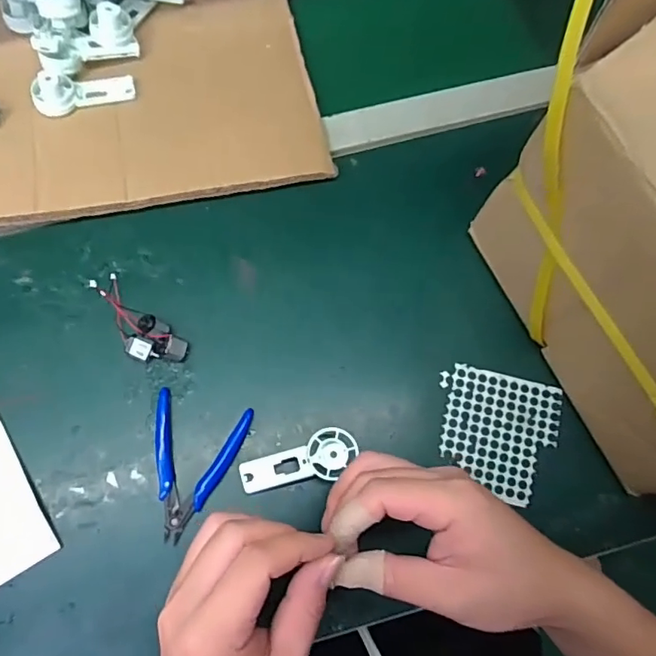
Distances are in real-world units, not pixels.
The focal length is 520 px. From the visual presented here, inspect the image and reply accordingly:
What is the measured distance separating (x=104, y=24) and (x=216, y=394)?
14.40 inches

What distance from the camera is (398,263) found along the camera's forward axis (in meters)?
0.494

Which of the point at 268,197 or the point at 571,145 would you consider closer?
the point at 571,145

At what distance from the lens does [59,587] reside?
14.64 inches

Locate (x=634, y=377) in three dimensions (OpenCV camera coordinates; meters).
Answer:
(0.209, 0.036, 0.391)

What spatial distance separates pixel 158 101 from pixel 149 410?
0.297m

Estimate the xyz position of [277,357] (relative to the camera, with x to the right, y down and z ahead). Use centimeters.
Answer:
(-4.6, 2.6, 45.7)

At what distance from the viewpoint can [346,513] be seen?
0.309 m

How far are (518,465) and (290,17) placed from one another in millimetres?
490

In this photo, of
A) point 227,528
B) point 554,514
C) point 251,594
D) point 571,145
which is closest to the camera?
point 251,594

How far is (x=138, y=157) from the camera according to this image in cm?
47.8

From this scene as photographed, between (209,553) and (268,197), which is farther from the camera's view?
(268,197)

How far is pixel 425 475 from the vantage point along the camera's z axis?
1.065 ft

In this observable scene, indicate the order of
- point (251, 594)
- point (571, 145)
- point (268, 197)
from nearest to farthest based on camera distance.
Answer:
point (251, 594) < point (571, 145) < point (268, 197)

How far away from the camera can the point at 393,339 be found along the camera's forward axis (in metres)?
0.473

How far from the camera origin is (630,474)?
1.444 feet

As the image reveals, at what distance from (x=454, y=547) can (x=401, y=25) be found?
1.676 feet

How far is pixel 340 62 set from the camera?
56.2cm

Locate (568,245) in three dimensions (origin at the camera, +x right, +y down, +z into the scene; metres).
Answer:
(0.169, -0.057, 0.405)

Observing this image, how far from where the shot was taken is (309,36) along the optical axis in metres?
0.565

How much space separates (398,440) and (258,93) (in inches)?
13.93

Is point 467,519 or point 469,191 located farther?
point 469,191

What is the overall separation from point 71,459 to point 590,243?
1.379ft
